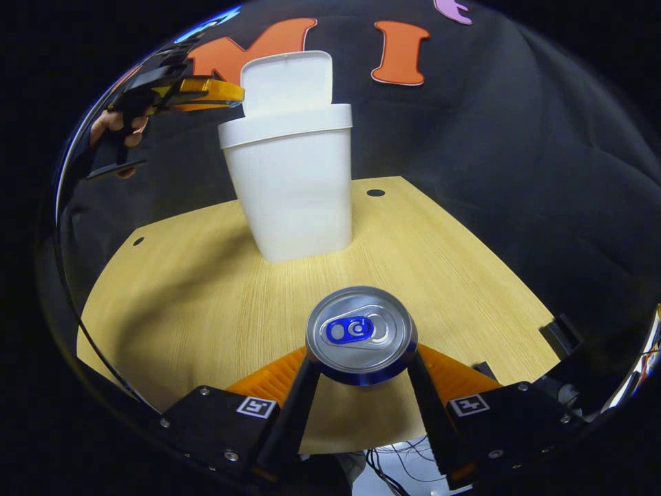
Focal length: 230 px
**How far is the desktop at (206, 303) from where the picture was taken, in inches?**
Approx. 12.4 in.

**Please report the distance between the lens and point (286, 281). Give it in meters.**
Approx. 0.345 m.

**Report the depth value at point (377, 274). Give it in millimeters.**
Approx. 334 mm.

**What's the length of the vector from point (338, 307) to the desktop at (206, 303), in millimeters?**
Approx. 304 mm.

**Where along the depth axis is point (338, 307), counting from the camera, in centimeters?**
Approx. 11.0 cm.

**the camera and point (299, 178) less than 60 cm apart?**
Yep.

